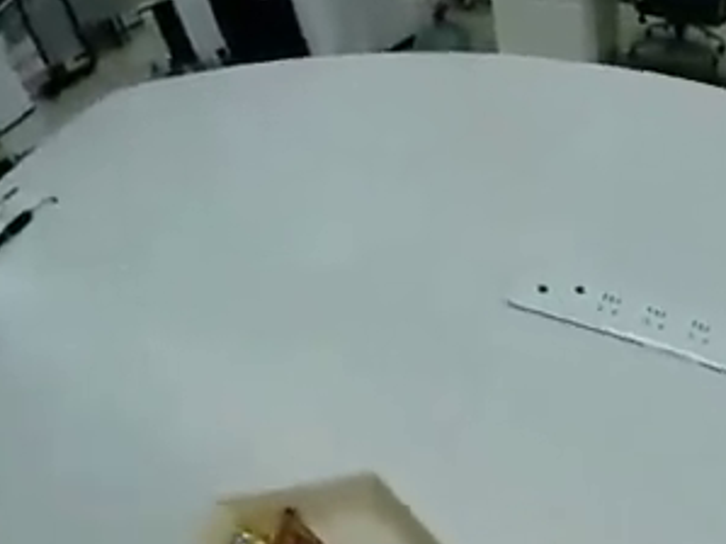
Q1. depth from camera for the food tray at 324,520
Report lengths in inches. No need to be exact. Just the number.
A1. 12

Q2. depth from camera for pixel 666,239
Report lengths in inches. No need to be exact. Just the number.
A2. 17

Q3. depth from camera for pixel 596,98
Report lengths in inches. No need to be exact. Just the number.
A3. 27

